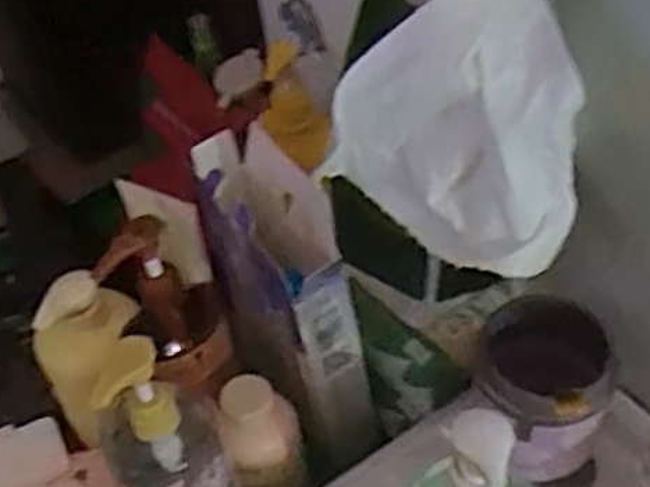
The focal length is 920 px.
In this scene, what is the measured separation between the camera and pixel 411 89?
440mm

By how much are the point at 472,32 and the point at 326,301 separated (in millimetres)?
271

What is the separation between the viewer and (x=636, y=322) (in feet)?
1.91

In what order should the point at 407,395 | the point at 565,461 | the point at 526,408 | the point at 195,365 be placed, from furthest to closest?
1. the point at 407,395
2. the point at 195,365
3. the point at 565,461
4. the point at 526,408

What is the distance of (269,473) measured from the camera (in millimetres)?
677

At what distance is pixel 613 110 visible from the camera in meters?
0.53

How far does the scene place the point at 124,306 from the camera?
0.72 meters

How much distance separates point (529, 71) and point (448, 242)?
0.10 m

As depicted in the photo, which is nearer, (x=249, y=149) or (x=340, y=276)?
(x=340, y=276)

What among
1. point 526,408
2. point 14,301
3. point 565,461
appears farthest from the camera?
point 14,301

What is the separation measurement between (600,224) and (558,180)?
6.95 inches

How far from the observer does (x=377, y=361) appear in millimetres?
700

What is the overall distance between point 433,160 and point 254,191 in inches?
10.94

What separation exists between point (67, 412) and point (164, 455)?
0.18m

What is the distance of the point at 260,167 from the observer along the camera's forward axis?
71.1 cm

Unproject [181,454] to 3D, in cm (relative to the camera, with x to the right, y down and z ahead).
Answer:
(-9.5, 14.0, 61.6)

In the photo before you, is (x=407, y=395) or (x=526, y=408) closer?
(x=526, y=408)

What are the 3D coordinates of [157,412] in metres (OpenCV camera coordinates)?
(-0.105, 0.107, 0.584)

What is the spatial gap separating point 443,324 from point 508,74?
0.32 meters

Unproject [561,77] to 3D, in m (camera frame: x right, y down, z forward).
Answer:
(0.104, -0.073, 0.403)

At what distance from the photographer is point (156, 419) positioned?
1.922 ft

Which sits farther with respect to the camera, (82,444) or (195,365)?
(82,444)

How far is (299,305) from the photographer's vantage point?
62.4cm
